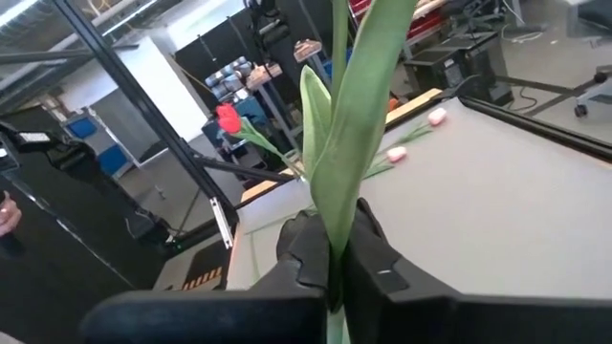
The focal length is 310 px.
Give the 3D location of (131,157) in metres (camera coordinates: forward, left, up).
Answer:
(4.263, 2.437, 0.220)

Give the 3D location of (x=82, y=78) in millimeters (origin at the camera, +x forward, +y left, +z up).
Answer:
(4042, 2963, 1243)

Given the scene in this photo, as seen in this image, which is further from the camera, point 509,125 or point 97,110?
point 97,110

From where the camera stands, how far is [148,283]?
2.65 meters

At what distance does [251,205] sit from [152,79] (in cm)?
402.7

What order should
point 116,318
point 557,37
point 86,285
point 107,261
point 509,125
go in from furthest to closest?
1. point 557,37
2. point 107,261
3. point 86,285
4. point 509,125
5. point 116,318

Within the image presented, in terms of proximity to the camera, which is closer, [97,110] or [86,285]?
[86,285]

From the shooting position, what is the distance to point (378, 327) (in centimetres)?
6.3

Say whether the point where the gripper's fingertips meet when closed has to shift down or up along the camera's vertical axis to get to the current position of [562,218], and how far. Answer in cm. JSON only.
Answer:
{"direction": "down", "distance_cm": 4.4}

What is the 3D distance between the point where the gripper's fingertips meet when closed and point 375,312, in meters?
0.05

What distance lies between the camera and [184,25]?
13.198 ft

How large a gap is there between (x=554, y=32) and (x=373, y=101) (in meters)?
3.75

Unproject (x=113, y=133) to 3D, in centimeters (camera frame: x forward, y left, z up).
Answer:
(420.3, 265.5, 54.4)

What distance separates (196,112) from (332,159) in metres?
4.60

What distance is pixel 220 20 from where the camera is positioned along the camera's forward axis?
401.5 centimetres

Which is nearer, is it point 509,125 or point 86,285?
point 509,125

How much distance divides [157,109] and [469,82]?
820 millimetres

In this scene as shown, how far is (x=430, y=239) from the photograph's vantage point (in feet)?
1.67

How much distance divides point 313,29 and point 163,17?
6.447 feet

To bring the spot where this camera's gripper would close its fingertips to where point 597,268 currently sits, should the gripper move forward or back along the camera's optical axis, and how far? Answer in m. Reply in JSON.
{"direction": "forward", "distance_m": 0.245}

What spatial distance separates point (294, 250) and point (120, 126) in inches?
193.99

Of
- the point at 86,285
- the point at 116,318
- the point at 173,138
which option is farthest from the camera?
the point at 86,285

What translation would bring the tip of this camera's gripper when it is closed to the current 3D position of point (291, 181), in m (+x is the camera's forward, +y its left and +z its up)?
(0.790, 0.058, -0.005)

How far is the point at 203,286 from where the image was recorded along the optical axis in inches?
87.77

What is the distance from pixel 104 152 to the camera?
12.939ft

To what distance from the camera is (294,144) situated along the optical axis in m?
3.03

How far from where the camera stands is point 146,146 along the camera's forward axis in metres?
4.42
